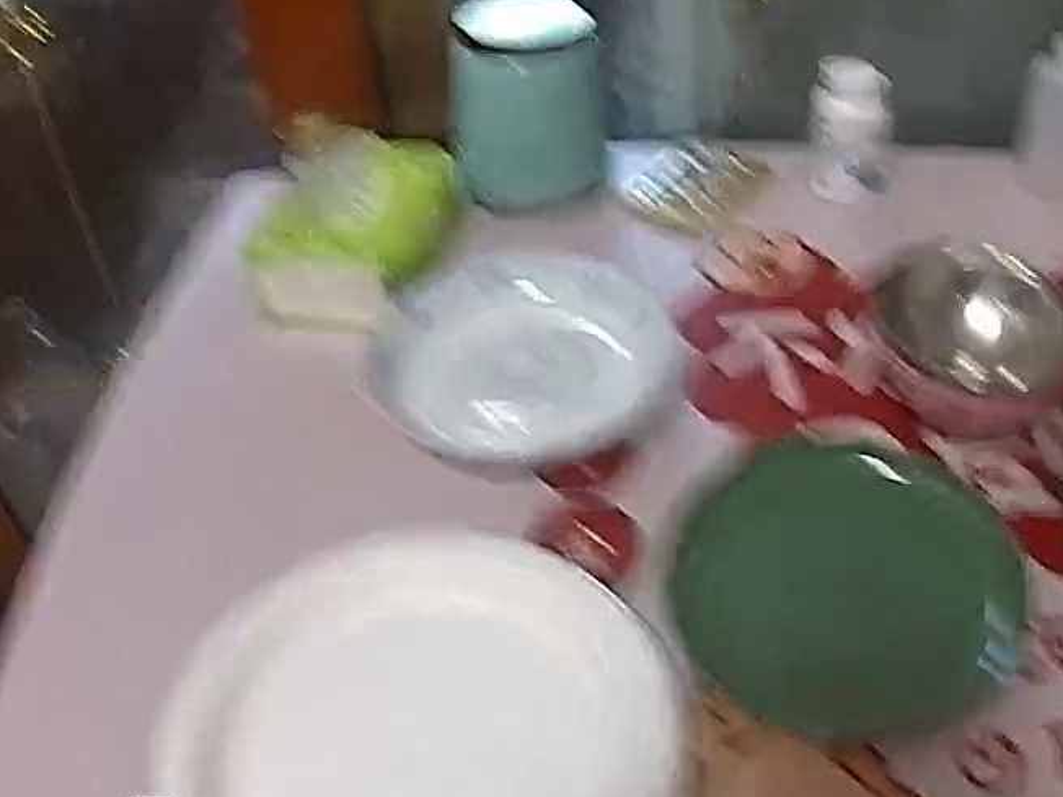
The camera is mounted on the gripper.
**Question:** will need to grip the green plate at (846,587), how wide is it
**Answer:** 6.7 in

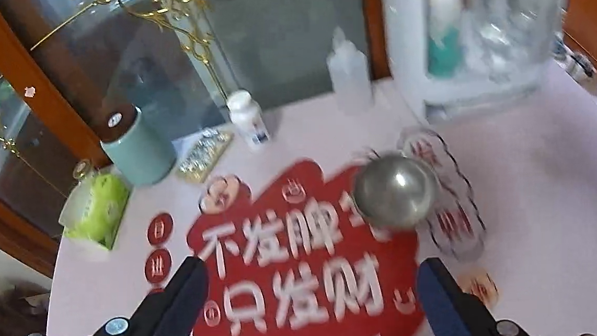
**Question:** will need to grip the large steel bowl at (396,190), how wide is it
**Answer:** 4.2 in

